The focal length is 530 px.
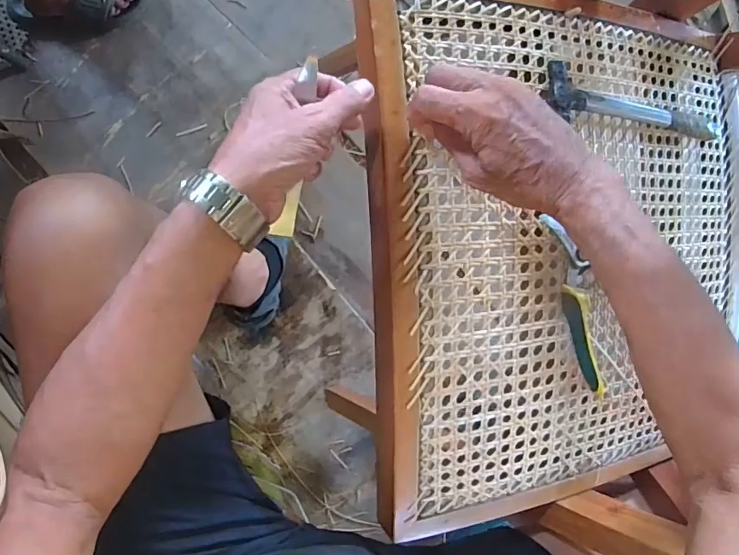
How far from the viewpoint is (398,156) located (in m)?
0.40

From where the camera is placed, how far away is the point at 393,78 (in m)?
0.39

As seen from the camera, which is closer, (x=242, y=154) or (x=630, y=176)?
(x=242, y=154)

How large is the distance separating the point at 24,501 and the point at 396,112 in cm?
37.9

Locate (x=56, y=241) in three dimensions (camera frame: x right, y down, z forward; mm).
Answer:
(-203, -24, 300)

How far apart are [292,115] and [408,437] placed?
10.89 inches

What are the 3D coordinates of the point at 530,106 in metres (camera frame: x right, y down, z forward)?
(0.111, -0.114, 0.330)

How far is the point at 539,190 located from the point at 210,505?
0.37 metres

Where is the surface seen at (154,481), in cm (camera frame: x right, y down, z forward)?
(-18.4, 17.9, 40.8)

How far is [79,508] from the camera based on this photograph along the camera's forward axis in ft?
0.88

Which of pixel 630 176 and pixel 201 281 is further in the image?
pixel 630 176

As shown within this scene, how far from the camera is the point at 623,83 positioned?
0.45 meters

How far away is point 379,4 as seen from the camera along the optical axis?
1.262 ft

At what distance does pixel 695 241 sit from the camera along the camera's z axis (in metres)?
0.51

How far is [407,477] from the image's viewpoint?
1.440 feet

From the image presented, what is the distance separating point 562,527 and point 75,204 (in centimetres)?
54.3

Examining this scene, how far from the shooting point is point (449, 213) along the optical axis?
42.0 cm

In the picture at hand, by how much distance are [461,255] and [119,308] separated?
266 mm

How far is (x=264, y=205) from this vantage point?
0.33m

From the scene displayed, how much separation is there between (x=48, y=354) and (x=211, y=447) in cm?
17.5
